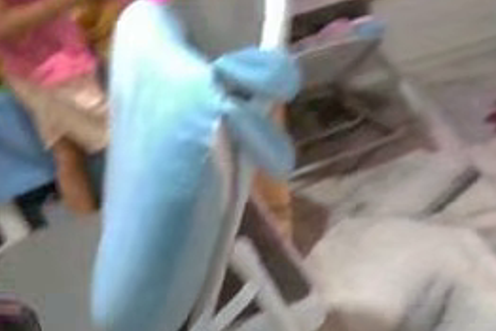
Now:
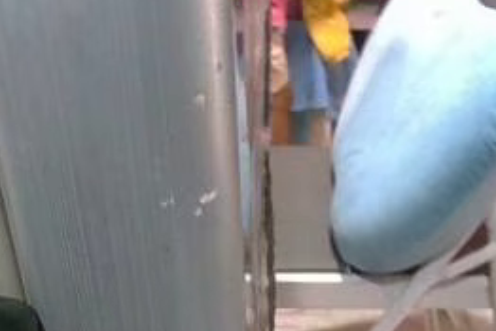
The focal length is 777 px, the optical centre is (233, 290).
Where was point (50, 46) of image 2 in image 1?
out of view
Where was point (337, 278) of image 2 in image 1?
out of view
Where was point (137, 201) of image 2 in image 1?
out of view
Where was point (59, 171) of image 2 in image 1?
out of view
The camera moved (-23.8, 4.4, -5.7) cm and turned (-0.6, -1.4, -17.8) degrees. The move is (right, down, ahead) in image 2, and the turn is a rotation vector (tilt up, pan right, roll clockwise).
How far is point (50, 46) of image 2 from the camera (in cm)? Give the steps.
Match in image 1: out of view, so can't triangulate
Depth ≈ 7.9 cm
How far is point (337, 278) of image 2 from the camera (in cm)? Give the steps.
Match in image 1: out of view, so can't triangulate
Depth ≈ 85.3 cm
